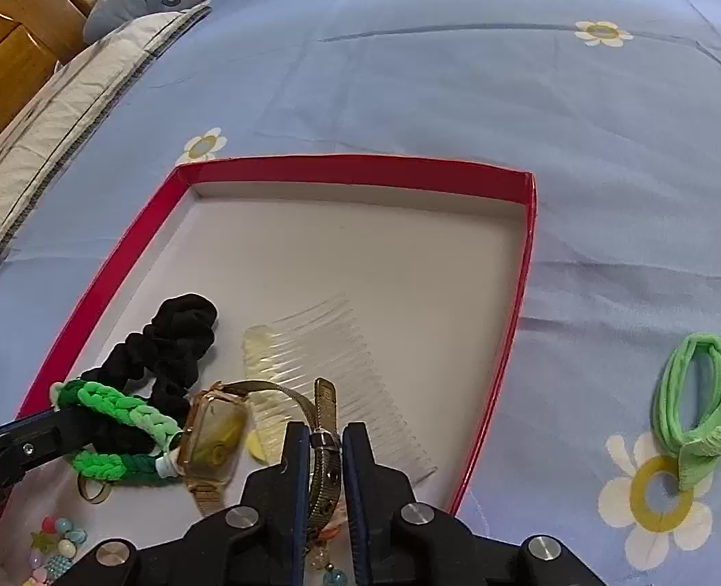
Q: Say which is more distant from the camera: point x=564, y=209 or point x=256, y=85.
A. point x=564, y=209
B. point x=256, y=85
A: B.
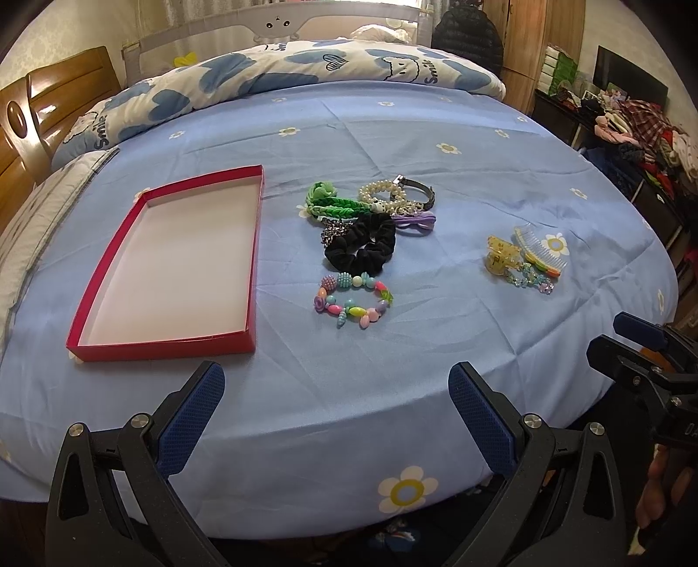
Q: Say which is more distant from the camera: point x=520, y=421 or point x=397, y=424.
A. point x=397, y=424
B. point x=520, y=421
A: A.
